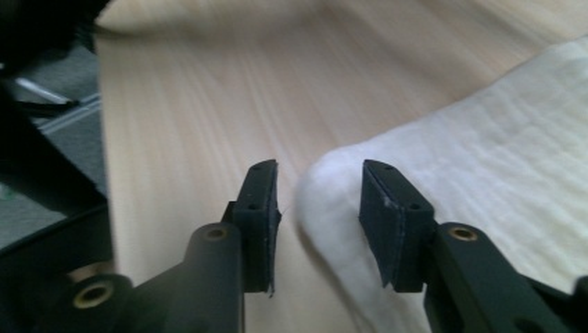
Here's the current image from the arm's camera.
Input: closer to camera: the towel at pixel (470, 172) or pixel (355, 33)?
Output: Pretty sure it's the towel at pixel (470, 172).
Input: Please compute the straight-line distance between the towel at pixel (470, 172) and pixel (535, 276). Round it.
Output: Around 4 centimeters.
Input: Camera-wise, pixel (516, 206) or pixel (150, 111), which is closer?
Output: Pixel (516, 206) sits closer.
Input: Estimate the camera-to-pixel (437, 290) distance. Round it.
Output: 6 centimeters or so.
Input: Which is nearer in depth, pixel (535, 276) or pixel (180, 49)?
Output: Pixel (535, 276), it seems.
